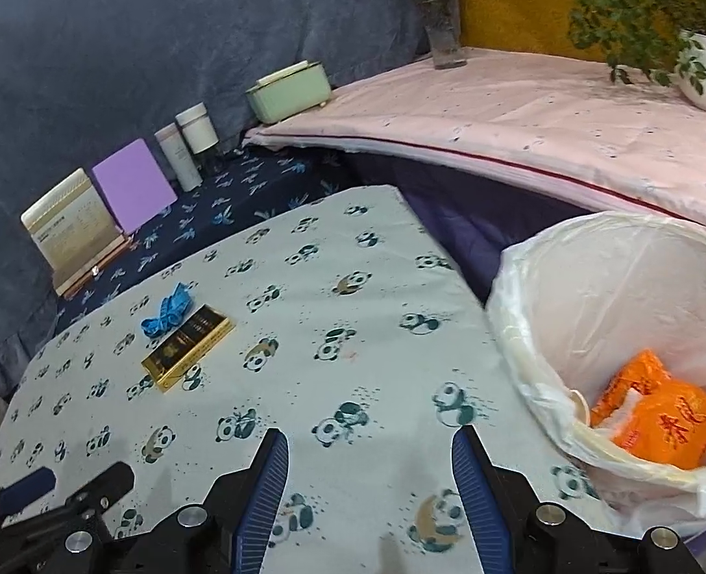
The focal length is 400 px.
the surface at (320, 437) camera distance	24.2 cm
more remote of the surface at (233, 297) and the surface at (377, 411)	the surface at (233, 297)
Euclidean the surface at (377, 411)–the surface at (211, 25)	106.4 cm
the surface at (42, 178) compared to the surface at (481, 174), nearer	the surface at (481, 174)
the surface at (65, 141) distance from the surface at (481, 174)	97.8 cm
distance from camera to the surface at (211, 25)	85.2 cm
camera range to the surface at (65, 141)	78.6 cm
